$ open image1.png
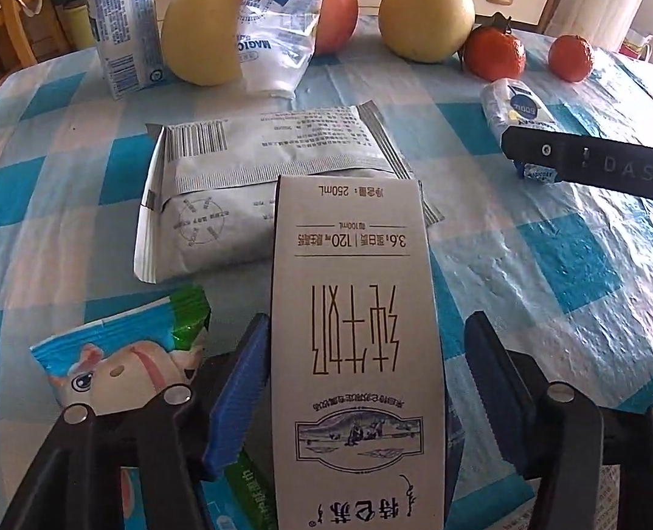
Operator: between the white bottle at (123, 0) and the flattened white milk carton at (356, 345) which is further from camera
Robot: The white bottle.
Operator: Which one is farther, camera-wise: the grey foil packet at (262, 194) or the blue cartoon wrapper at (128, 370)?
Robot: The grey foil packet.
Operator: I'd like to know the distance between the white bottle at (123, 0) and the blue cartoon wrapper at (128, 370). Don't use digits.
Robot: Twenty-two centimetres.
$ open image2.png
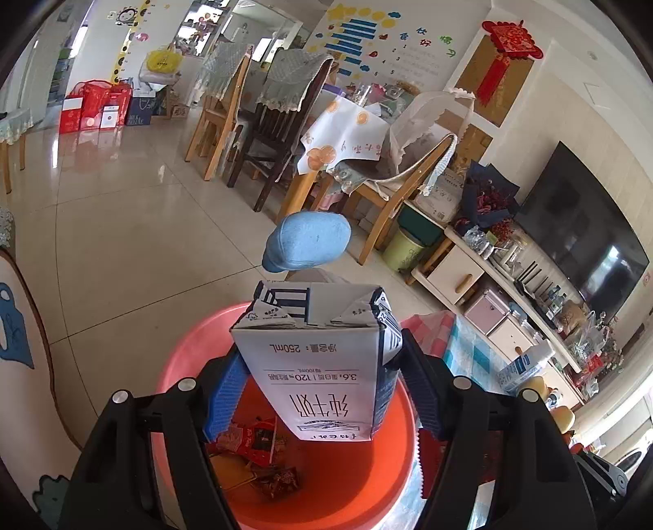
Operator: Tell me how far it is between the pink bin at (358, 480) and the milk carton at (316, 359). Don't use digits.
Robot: Twenty centimetres.
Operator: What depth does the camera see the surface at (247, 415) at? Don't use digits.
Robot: Thirty centimetres.
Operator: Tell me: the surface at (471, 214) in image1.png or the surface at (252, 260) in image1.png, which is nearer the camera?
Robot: The surface at (252, 260) in image1.png.
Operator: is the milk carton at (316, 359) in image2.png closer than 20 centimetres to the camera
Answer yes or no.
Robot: Yes.
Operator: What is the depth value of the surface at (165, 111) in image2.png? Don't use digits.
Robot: Two hundred three centimetres.
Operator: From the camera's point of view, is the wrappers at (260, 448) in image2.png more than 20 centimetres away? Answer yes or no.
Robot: Yes.
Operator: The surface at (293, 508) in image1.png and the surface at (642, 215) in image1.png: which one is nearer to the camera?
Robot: The surface at (293, 508) in image1.png.
